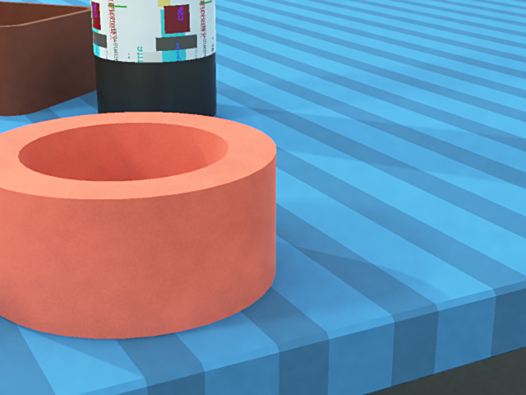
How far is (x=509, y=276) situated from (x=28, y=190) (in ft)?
0.59

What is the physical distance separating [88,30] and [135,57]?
10.7cm

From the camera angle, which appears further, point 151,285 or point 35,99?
point 35,99

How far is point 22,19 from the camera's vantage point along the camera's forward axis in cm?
66.5

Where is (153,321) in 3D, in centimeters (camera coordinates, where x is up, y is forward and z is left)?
(-4.0, 29.4, 3.6)

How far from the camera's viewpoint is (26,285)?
0.968 feet

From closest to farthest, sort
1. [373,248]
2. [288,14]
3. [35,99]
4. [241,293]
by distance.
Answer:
1. [241,293]
2. [373,248]
3. [35,99]
4. [288,14]

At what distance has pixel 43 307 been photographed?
0.29 meters

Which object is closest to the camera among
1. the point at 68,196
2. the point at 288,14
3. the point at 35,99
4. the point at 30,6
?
the point at 68,196

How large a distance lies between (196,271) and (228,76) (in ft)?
1.34

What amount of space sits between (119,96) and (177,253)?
0.27m

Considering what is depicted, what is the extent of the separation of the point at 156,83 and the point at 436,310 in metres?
0.27

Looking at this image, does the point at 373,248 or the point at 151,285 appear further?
the point at 373,248

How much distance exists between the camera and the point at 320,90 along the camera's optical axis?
64.2 cm

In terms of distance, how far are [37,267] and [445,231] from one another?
0.18m

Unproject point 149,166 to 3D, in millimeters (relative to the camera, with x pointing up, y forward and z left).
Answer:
(13, 371, 47)

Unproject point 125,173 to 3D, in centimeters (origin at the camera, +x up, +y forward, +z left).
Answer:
(1.0, 37.2, 5.7)

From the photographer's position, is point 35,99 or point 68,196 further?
point 35,99

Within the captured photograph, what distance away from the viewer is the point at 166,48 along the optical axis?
1.744ft

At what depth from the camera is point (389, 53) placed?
782mm

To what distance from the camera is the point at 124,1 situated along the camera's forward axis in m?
0.52

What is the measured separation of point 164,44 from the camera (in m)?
0.53

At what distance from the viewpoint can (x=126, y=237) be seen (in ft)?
0.93
